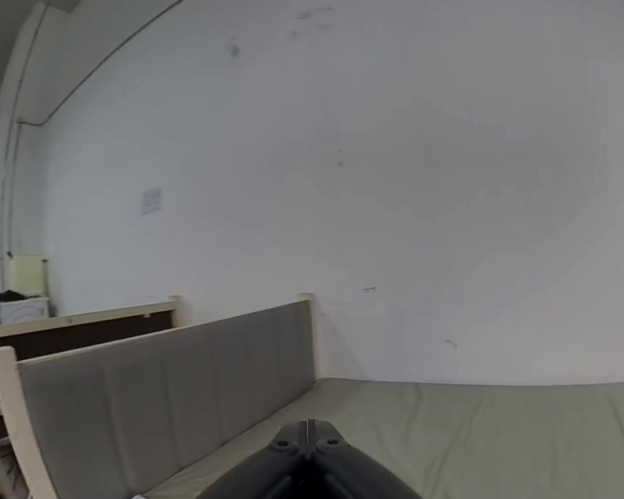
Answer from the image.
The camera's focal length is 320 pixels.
Prompt: Pixel (437,470) is how far from the camera? Give it in cm. A rough figure will do. Reply in plain English.
Response: Pixel (437,470) is at a depth of 59cm.

Prompt: Which of these two is further from the camera: pixel (59,370), pixel (177,202)? Reply in plain English.
Response: Of pixel (59,370) and pixel (177,202), the more remote from the camera is pixel (177,202).

Prompt: Camera-wise, pixel (502,339) or pixel (142,113), which is closer? Reply in plain English.
Response: Out of pixel (502,339) and pixel (142,113), closest to the camera is pixel (502,339).

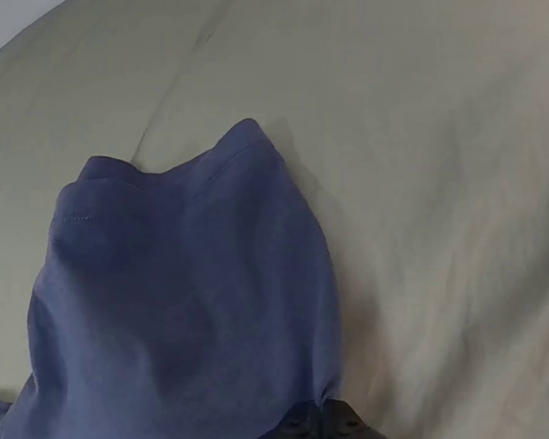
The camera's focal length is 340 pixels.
Prompt: Pixel (43,189) is how far from the camera? Give it in cm. A rough figure will do. Reply in plain English.
Response: Pixel (43,189) is at a depth of 21cm.

Prompt: Which of these two is further from the camera: pixel (534,79), pixel (497,282)? Reply in plain English.
Response: Of pixel (534,79) and pixel (497,282), the more remote from the camera is pixel (534,79).

Prompt: Camera-wise, pixel (46,224) or pixel (503,150), which is closer? Reply in plain English.
Response: Out of pixel (46,224) and pixel (503,150), closest to the camera is pixel (503,150).

